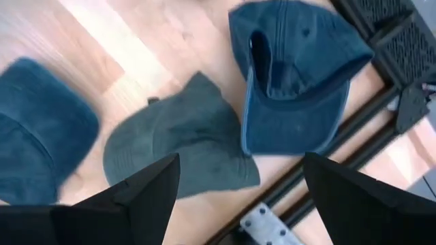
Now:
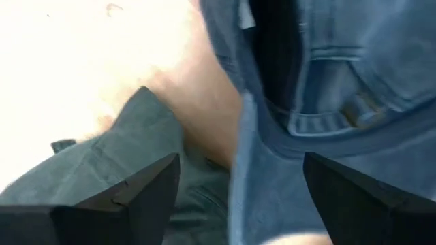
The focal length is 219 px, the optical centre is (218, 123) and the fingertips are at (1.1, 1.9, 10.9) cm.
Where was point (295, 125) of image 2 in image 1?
[269, 92]
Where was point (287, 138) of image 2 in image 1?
[266, 96]
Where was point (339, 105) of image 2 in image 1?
[291, 82]
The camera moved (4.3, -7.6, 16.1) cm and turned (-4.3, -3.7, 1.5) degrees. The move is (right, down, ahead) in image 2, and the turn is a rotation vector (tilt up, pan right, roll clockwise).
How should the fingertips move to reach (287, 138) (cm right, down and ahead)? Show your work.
Match in image 1: (266, 96)
Lens distortion: small
With the camera's turn undone = (266, 96) rotated by (4.3, 3.7, -1.5) degrees = (281, 77)
Shift in y = 77 − 138 = -61 px
Pixels from centre = 77 − 123 = -46 px
Depth = (focal length × move down − pixels from centre × move ahead) ÷ shift = (219 × (-7.6) − (-46) × 16.1) ÷ (-61) = (-1664.4 − (-740.6)) ÷ (-61) = -923.8 ÷ (-61) = 15.1 cm
Right of the camera = (x − centre x) × depth ÷ focal length = (287 − 218) × 15.1 ÷ 219 = 4.8 cm
Down from the camera = (y − centre y) × depth ÷ focal length = (138 − 123) × 15.1 ÷ 219 = 1.0 cm
From the fingertips = (right, down, depth) − fingertips = (4.8, 1.0, 15.1) − (1.1, 1.9, 10.9) = (3.7, -0.9, 4.2) cm
If I closed now, would that point be between the fingertips? no
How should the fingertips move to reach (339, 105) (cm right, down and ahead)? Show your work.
Match in image 1: (291, 82)
Lens distortion: small
With the camera's turn undone = (291, 82) rotated by (4.3, 3.7, -1.5) degrees = (307, 61)
Shift in y = 61 − 105 = -44 px
Pixels from centre = 61 − 123 = -62 px
Depth = (focal length × move down − pixels from centre × move ahead) ÷ shift = (219 × (-7.6) − (-62) × 16.1) ÷ (-44) = (-1664.4 − (-998.2)) ÷ (-44) = -666.2 ÷ (-44) = 15.1 cm
Right of the camera = (x − centre x) × depth ÷ focal length = (339 − 218) × 15.1 ÷ 219 = 8.3 cm
Down from the camera = (y − centre y) × depth ÷ focal length = (105 − 123) × 15.1 ÷ 219 = -1.2 cm
From the fingertips = (right, down, depth) − fingertips = (8.3, -1.2, 15.1) − (1.1, 1.9, 10.9) = (7.2, -3.1, 4.2) cm
If I closed now, would that point be between the fingertips? no
